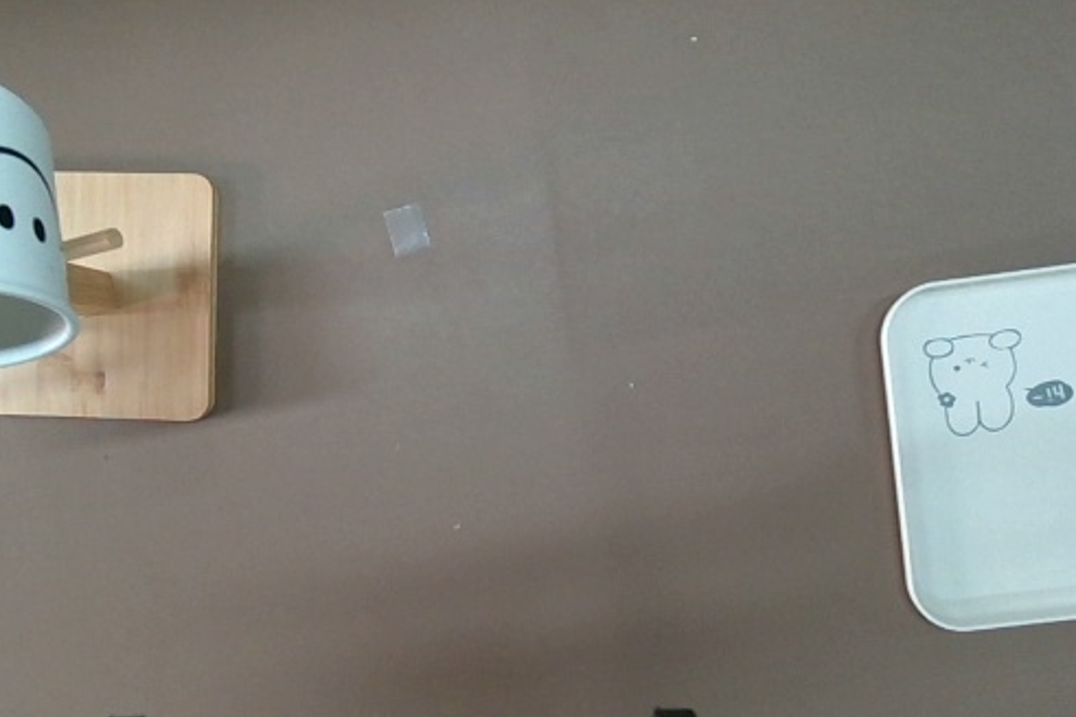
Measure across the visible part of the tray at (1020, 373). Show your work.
Actual size ≈ 21.9 cm
Edges: (1014, 272), (1051, 618)
Size in the image = √((1051 - 1014)² + (618 - 272)²) = 348 px
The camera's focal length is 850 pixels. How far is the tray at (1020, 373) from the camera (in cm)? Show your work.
Depth = focal length × actual size / size in the image = 850 × 21.9 / 348 = 53.5 cm
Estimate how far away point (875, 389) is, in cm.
53.3
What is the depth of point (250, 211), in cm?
55.1
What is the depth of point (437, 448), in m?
0.55
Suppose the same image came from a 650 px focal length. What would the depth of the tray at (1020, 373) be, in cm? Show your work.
Depth = focal length × actual size / size in the image = 650 × 21.9 / 348 = 40.9 cm
